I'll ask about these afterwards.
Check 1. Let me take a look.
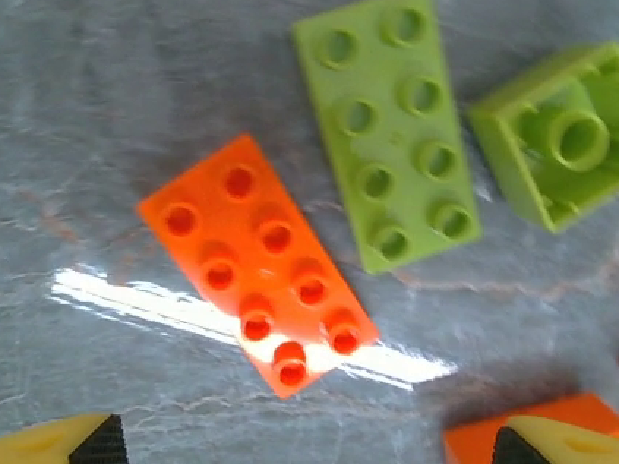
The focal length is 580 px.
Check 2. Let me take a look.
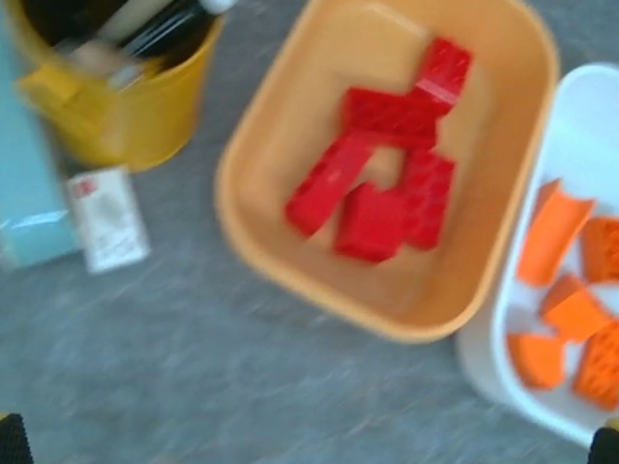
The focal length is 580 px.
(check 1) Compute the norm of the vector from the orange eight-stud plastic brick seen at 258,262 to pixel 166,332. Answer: Looks like 3.4 cm.
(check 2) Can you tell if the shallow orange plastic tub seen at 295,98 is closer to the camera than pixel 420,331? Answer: no
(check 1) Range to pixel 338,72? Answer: 13.1 cm.
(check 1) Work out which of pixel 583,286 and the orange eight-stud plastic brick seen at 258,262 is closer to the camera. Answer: The nearer one is the orange eight-stud plastic brick seen at 258,262.
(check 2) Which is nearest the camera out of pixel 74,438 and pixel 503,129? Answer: pixel 74,438
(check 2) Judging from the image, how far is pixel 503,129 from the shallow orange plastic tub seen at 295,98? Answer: It's about 14.0 cm.
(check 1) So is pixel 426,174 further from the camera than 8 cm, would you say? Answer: yes
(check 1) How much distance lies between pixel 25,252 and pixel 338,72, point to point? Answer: That's roughly 8.8 cm.
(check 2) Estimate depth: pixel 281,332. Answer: It's roughly 35.1 cm from the lens.
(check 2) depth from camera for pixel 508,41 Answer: 39.2 cm from the camera.
